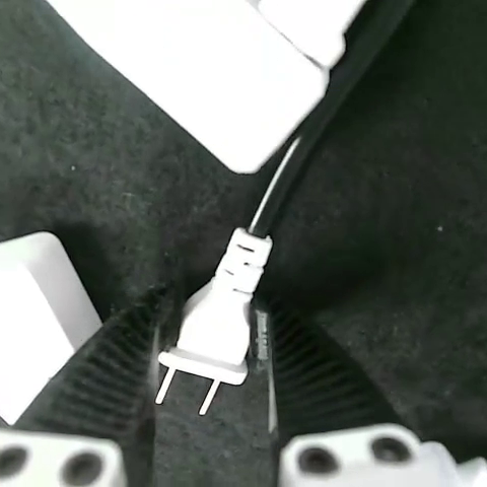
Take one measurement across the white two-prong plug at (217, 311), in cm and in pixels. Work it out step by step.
Actual span: about 3.8 cm
Edges: (200, 375), (241, 229)
Apparent span = sqrt((241 - 200)^2 + (375 - 229)^2) = 152 px
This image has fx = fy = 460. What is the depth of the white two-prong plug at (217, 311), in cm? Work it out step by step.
Distance from the camera = focal length * actual span / apparent span = 460 * 3.8 / 152 = 11.5 cm
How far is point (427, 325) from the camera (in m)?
0.11
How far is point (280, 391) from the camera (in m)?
0.09
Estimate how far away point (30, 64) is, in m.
0.10
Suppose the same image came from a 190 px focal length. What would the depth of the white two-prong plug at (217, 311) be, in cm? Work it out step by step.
Distance from the camera = focal length * actual span / apparent span = 190 * 3.8 / 152 = 4.8 cm
